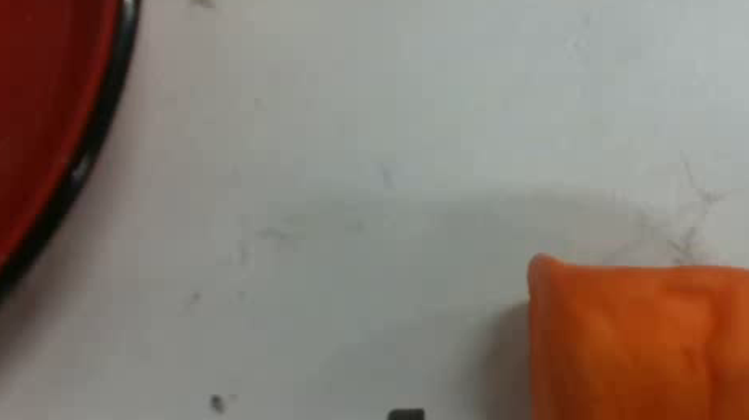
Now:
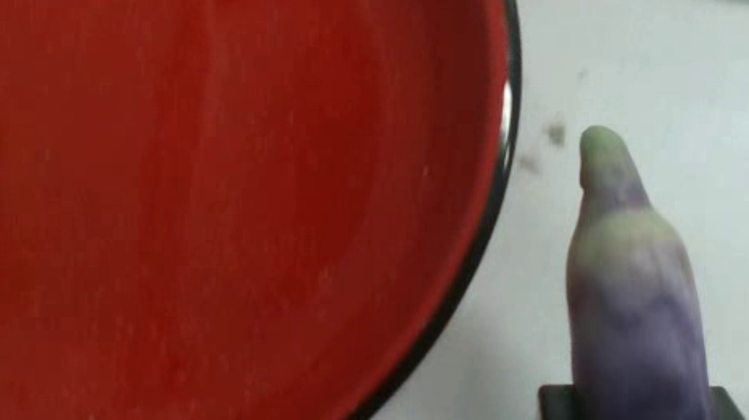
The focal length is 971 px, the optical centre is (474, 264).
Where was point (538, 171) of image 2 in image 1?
[212, 4]
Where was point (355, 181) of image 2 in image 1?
[14, 38]
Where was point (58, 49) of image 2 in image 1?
out of view
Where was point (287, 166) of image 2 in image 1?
out of view
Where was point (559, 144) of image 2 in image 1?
out of view
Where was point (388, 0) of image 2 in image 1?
out of view
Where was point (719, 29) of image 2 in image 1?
out of view
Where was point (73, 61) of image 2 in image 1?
out of view
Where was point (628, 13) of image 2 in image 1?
out of view
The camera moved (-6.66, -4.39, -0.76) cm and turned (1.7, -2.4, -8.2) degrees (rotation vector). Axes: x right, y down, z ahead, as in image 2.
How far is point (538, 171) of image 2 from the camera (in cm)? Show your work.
Same point in image 1: (212, 4)
Lens distortion: small
Without the rotation = (212, 4) rotated by (-1.7, 2.4, 8.2) degrees = (294, 6)
Shift in x = 294 - 538 = -244 px
Pixels from centre = 294 - 474 = -180 px
Depth = (focal length × move right - pixels from centre × move ahead) / shift = (971 × (-6.66) - (-180) × (-0.76)) / (-244) = (-6466.86 - 136.8) / (-244) = -6603.66 / (-244) = 27.1 cm
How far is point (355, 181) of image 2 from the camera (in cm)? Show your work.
Same point in image 1: (14, 38)
Lens distortion: small
Without the rotation = (14, 38) rotated by (-1.7, 2.4, 8.2) degrees = (100, 13)
Shift in x = 100 - 355 = -255 px
Pixels from centre = 100 - 474 = -374 px
Depth = (focal length × move right - pixels from centre × move ahead) / shift = (971 × (-6.66) - (-374) × (-0.76)) / (-255) = (-6466.86 - 284.24) / (-255) = -6751.1 / (-255) = 26.5 cm
